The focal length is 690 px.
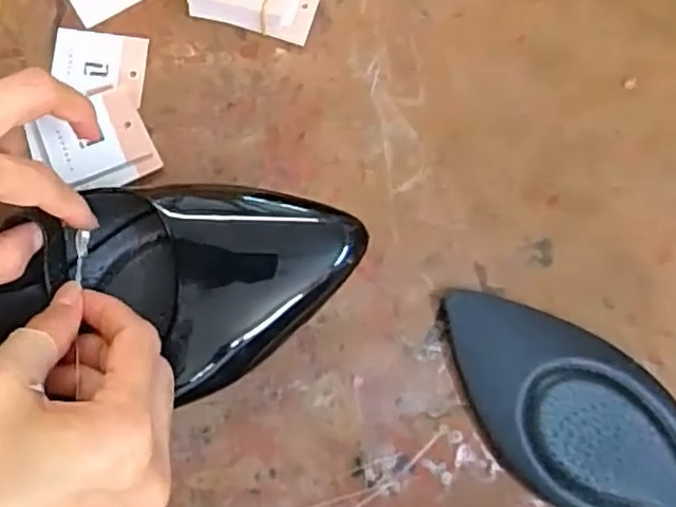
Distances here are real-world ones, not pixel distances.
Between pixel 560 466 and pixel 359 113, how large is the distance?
19.0 cm

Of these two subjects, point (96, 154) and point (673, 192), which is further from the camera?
point (673, 192)

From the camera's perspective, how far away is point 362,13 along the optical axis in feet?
1.247

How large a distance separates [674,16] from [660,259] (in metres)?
0.136

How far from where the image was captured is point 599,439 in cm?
37.1

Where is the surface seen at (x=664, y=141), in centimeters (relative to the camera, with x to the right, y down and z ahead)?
(16.4, -6.3, 41.2)

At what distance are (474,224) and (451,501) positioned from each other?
0.133m

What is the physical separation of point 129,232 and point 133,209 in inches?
0.42

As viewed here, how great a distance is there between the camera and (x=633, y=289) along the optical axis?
1.298ft

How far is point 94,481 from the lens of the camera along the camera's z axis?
218mm

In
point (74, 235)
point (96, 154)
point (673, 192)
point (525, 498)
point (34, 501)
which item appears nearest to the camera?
point (34, 501)

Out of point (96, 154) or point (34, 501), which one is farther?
point (96, 154)

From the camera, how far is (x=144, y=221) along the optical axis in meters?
0.304

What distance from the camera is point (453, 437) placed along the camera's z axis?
366 millimetres

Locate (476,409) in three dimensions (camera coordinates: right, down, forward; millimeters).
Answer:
(60, 72, 368)

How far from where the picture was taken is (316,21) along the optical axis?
0.371m

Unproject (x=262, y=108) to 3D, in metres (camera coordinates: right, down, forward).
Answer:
(-0.041, -0.077, 0.360)

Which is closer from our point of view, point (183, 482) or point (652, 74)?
point (183, 482)

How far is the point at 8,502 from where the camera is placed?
0.205 m

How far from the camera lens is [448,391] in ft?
1.200

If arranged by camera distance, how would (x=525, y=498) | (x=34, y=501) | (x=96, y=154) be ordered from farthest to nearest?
1. (x=525, y=498)
2. (x=96, y=154)
3. (x=34, y=501)

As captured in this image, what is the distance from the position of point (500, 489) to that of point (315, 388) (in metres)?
0.096
